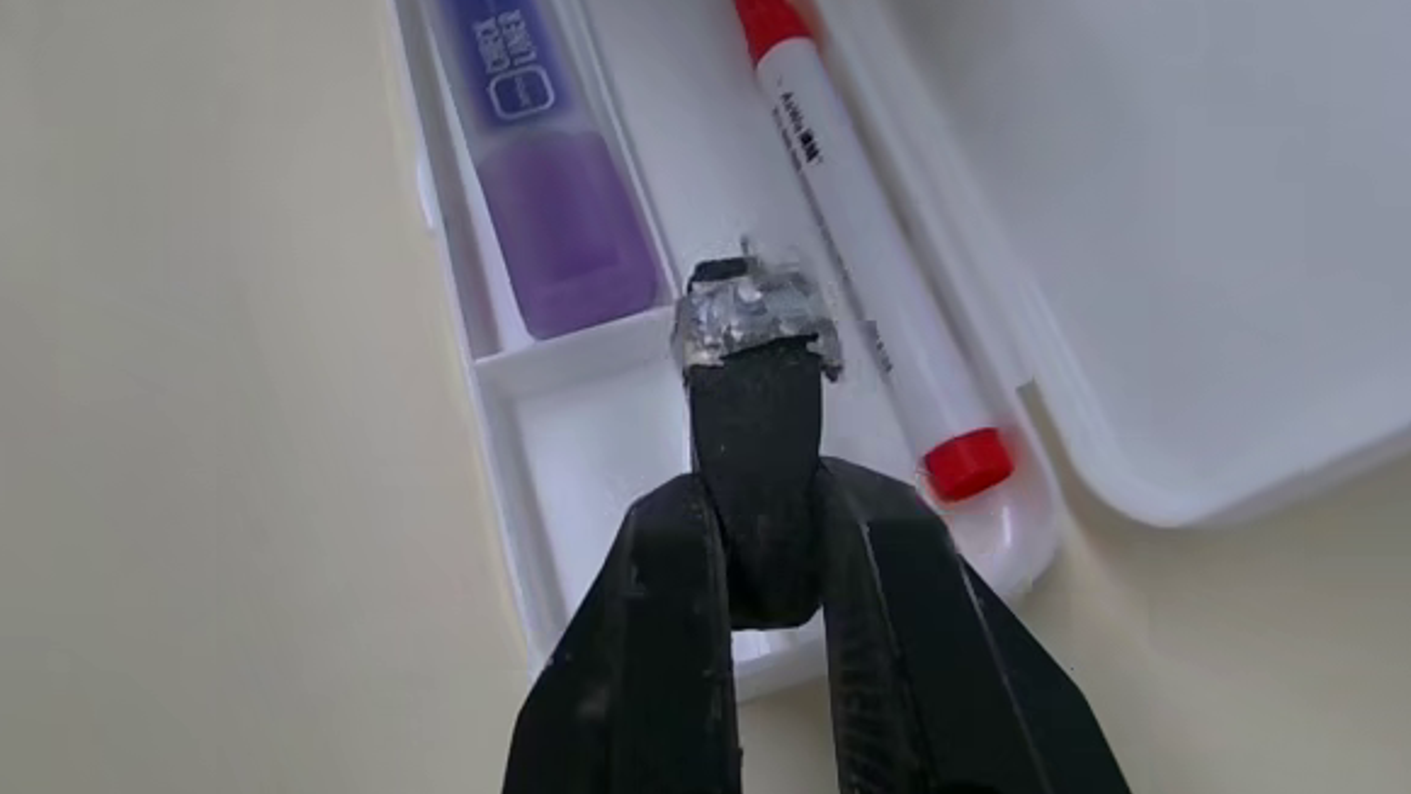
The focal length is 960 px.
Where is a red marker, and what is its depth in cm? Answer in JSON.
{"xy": [943, 416], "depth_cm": 16.5}
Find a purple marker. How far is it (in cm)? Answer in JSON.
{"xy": [562, 205], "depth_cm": 17.9}
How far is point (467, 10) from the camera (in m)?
0.197
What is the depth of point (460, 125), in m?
0.190
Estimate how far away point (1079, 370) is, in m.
0.166
